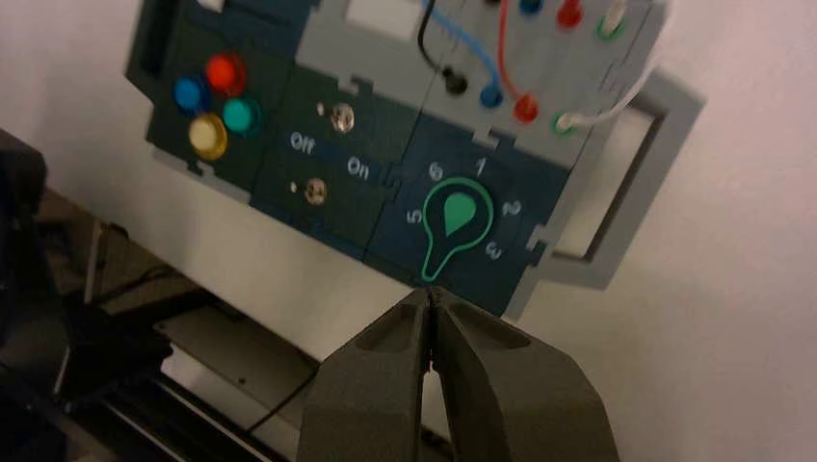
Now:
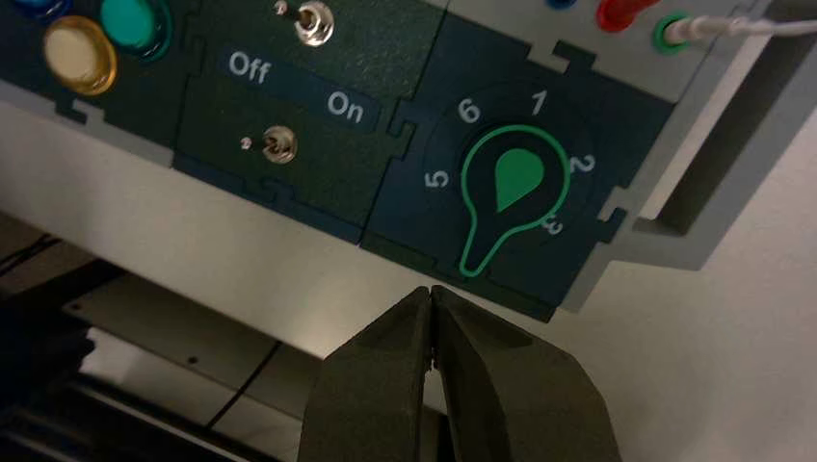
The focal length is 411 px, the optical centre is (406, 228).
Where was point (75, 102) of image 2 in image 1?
[198, 162]
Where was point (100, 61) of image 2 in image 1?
[218, 139]
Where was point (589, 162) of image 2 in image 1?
[517, 207]
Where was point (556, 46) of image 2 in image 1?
[490, 132]
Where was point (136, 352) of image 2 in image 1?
[201, 370]
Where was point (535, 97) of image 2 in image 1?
[478, 162]
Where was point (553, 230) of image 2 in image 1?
[494, 255]
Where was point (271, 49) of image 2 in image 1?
[315, 131]
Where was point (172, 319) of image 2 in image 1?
[232, 345]
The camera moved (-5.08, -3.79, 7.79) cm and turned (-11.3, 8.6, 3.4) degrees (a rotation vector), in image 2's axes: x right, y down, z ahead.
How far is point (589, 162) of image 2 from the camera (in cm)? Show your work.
In image 1: (517, 207)
Lens distortion: small
With the camera's turn undone = (517, 207) rotated by (11.3, -8.6, -3.4) degrees = (451, 121)
Disparity in x = 451 - 589 = -138 px
Pixels from centre = 451 - 406 = 45 px
Depth = (focal length * move right - pixels from centre * move ahead) / disparity = (411 * (-5.08) - 45 * 7.79) / (-138) = (-2087.88 - 350.55) / (-138) = -2438.43 / (-138) = 17.7 cm
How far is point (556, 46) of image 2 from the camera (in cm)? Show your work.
In image 1: (490, 132)
Lens distortion: small
With the camera's turn undone = (490, 132) rotated by (11.3, -8.6, -3.4) degrees = (422, 40)
Disparity in x = 422 - 556 = -134 px
Pixels from centre = 422 - 406 = 16 px
Depth = (focal length * move right - pixels from centre * move ahead) / disparity = (411 * (-5.08) - 16 * 7.79) / (-134) = (-2087.88 - 124.64) / (-134) = -2212.52 / (-134) = 16.5 cm
